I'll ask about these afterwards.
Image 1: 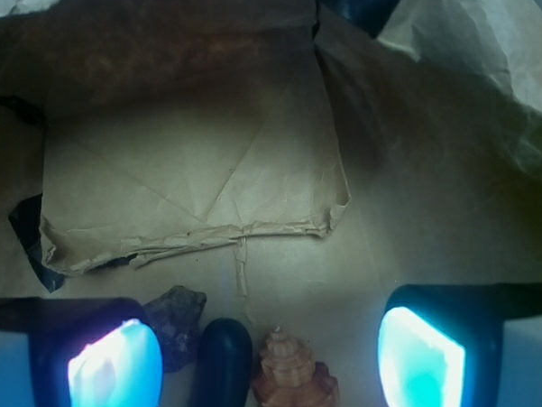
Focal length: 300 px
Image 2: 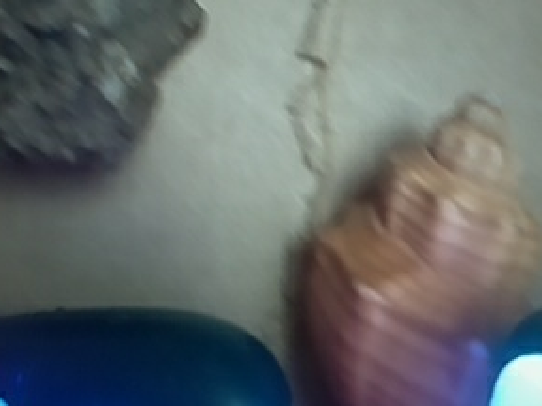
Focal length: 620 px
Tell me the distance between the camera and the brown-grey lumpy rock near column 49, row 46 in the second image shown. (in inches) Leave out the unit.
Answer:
2.5
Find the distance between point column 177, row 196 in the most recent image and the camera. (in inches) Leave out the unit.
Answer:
3.7
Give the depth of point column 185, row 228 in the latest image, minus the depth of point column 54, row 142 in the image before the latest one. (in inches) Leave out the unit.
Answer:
-2.2
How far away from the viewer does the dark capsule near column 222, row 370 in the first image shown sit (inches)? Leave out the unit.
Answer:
4.5
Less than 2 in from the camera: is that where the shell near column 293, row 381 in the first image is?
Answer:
Nope
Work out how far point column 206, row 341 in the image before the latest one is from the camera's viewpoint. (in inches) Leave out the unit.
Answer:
4.7
